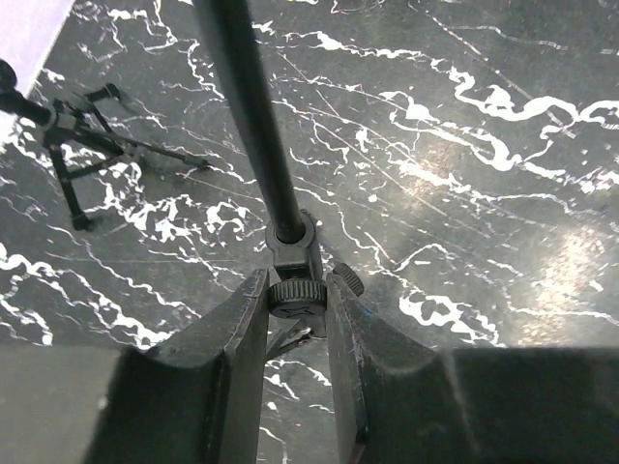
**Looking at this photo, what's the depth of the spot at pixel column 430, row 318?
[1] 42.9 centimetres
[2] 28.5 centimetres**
[2]

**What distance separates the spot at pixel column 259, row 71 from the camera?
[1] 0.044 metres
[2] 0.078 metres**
[2]

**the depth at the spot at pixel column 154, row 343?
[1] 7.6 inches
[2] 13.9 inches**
[2]

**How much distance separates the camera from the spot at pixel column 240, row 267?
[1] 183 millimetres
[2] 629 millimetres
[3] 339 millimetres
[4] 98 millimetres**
[3]

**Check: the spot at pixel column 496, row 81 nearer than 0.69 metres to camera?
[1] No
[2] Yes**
[2]

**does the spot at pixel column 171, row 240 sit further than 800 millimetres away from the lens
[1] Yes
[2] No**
[2]

